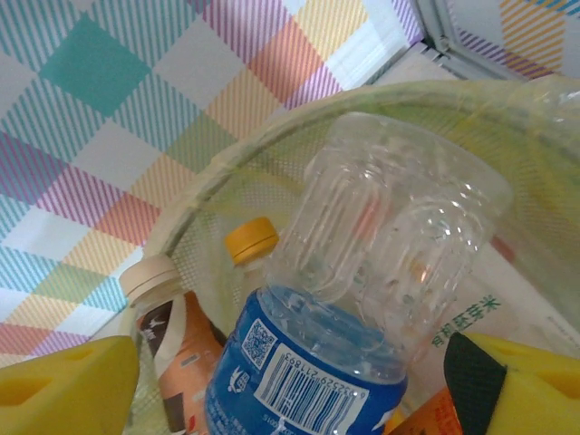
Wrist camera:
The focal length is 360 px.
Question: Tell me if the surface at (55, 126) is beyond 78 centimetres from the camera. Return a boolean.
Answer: False

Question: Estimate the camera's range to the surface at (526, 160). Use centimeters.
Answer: 14.6

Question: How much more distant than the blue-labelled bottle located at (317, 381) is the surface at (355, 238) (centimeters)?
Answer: 5.4

